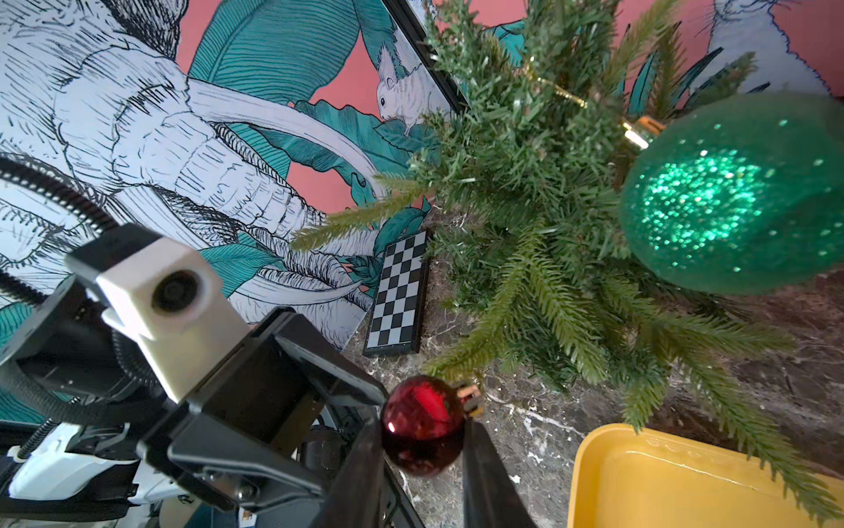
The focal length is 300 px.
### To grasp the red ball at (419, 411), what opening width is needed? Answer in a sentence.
The real width of the red ball at (419, 411) is roughly 2.5 centimeters.

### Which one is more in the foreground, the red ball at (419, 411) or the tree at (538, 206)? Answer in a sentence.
Comparing the red ball at (419, 411) with the tree at (538, 206), the nearer to the camera is the red ball.

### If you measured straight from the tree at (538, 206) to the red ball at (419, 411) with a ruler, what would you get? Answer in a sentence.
Taking depth into account, the tree at (538, 206) and the red ball at (419, 411) are 17.2 centimeters apart.

